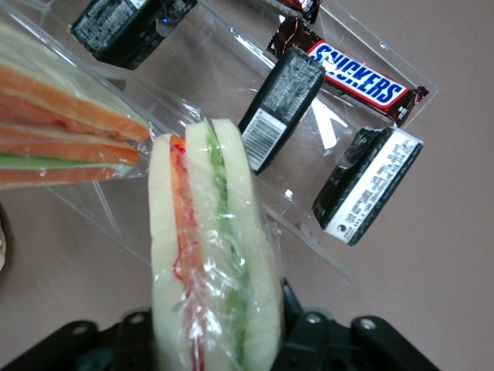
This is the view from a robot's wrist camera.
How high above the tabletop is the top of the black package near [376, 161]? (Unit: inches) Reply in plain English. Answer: It reaches 5.6 inches.
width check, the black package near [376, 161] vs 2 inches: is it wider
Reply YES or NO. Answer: NO
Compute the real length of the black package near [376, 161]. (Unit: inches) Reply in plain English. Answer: 2.9 inches.
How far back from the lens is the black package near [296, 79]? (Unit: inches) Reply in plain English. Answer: 6.6 inches from the camera.
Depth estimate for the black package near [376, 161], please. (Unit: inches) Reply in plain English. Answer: It's 6.8 inches away.
